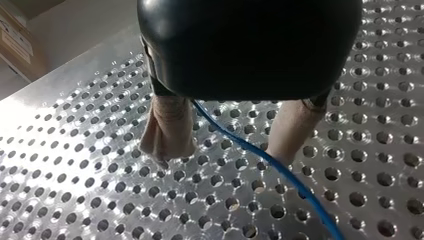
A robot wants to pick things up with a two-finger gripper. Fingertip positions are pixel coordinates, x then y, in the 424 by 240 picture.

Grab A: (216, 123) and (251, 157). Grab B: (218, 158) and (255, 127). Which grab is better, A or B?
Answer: B

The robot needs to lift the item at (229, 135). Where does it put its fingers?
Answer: [[223, 150], [245, 130]]

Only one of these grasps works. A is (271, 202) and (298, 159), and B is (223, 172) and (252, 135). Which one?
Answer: A

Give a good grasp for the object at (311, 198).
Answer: [[268, 201], [298, 159]]

